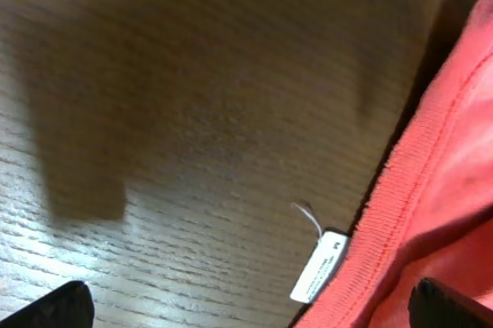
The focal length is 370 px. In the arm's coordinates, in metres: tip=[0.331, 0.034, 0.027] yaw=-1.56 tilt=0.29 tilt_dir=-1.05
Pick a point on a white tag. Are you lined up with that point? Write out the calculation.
White tag: pixel (326, 256)
Going straight down, the gripper lands at: (221, 228)
Offset right in the picture ~ 0.041 m
Offset up in the picture ~ -0.016 m
Picture right, in the arm's axes = (cos(yaw), sin(yaw)) = (cos(-1.56), sin(-1.56)) = (0.011, -1.000)
Picture up, in the arm's axes = (-sin(yaw), cos(yaw)) = (1.000, 0.011)
Move = offset right * picture right + offset up * picture up = 0.041 * (0.011, -1.000) + (-0.016) * (1.000, 0.011) = (-0.016, -0.041) m
New position = tip + move = (0.331, 0.034) + (-0.016, -0.041) = (0.315, -0.007) m
Length of the move = sqrt((-0.016)**2 + (-0.041)**2) = 0.044 m
Lined up (within 0.02 m)? 0.044 >= 0.02, so no
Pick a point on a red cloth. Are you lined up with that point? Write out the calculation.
Red cloth: pixel (490, 217)
Going straight down, the gripper lands at: (221, 228)
Offset right in the picture ~ 0.102 m
Offset up in the picture ~ 0.000 m
Picture right, in the arm's axes = (cos(yaw), sin(yaw)) = (cos(-1.56), sin(-1.56)) = (0.011, -1.000)
Picture up, in the arm's axes = (-sin(yaw), cos(yaw)) = (1.000, 0.011)
Move = offset right * picture right + offset up * picture up = 0.102 * (0.011, -1.000) + 0.000 * (1.000, 0.011) = (0.001, -0.102) m
New position = tip + move = (0.331, 0.034) + (0.001, -0.102) = (0.332, -0.068) m
Length of the move = sqrt(0.001**2 + (-0.102)**2) = 0.102 m
Lined up (within 0.02 m)? 0.102 >= 0.02, so no
